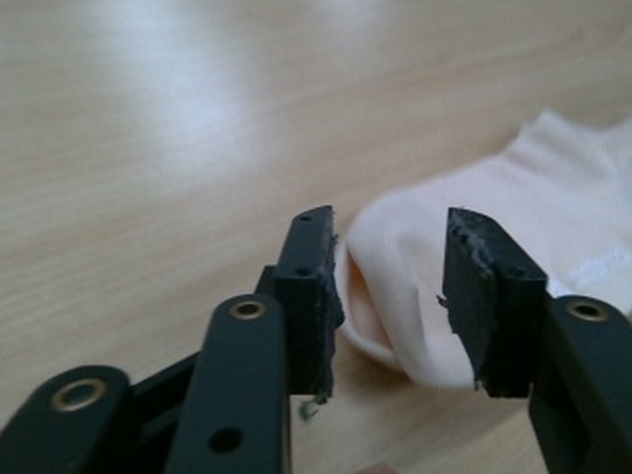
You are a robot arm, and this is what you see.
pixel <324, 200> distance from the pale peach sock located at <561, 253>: 0.10 m
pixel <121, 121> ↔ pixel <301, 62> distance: 0.10 m
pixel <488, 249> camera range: 0.08 m
